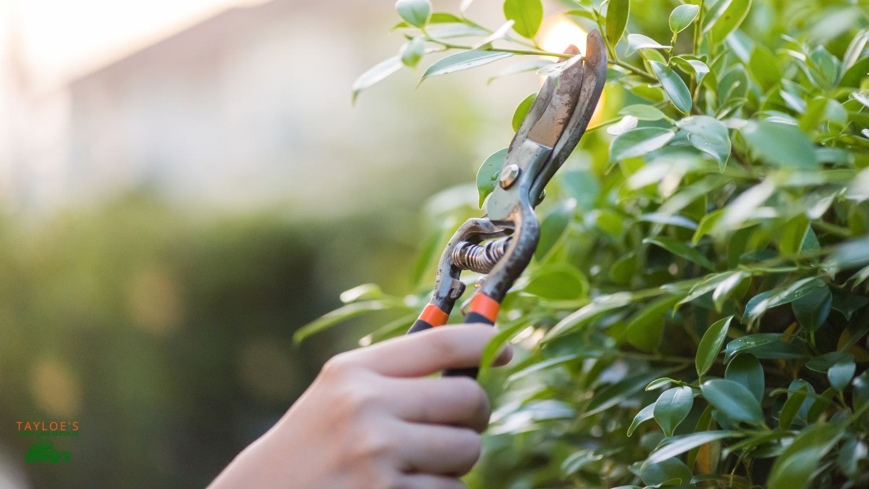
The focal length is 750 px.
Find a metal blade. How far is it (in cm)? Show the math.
Location: (578, 112)
Edge pixels: (536, 201), (602, 39)
Span in pixels = √((602 - 536)² + (201 - 39)²) = 175 px
Physical span ≈ 8.4 cm
Depth = focal length × physical span / span in pixels = 750 × 8.4 / 175 = 36.0 cm
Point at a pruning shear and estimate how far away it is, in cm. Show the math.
Location: (517, 195)
Edge pixels: (444, 372), (600, 38)
Span in pixels = √((600 - 444)² + (372 - 38)²) = 369 px
Physical span ≈ 18.0 cm
Depth = focal length × physical span / span in pixels = 750 × 18.0 / 369 = 36.6 cm
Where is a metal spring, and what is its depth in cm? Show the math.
Location: (480, 255)
Edge pixels: (453, 261), (506, 249)
Span in pixels = √((506 - 453)² + (261 - 249)²) = 54 px
Physical span ≈ 2.6 cm
Depth = focal length × physical span / span in pixels = 750 × 2.6 / 54 = 36.1 cm
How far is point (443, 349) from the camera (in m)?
0.317
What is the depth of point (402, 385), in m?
0.315
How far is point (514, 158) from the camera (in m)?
0.379
